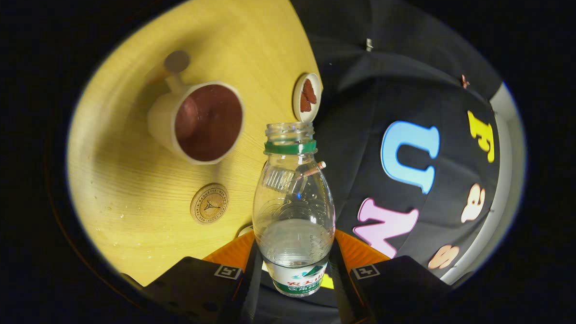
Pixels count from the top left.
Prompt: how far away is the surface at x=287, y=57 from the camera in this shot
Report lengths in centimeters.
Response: It's about 37.5 cm away.

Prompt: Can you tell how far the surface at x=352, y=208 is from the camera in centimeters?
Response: Depth: 56.0 cm.

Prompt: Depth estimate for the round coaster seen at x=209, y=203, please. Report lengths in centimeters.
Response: The depth is 28.1 cm.

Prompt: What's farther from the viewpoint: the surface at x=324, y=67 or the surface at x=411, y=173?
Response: Farther: the surface at x=324, y=67

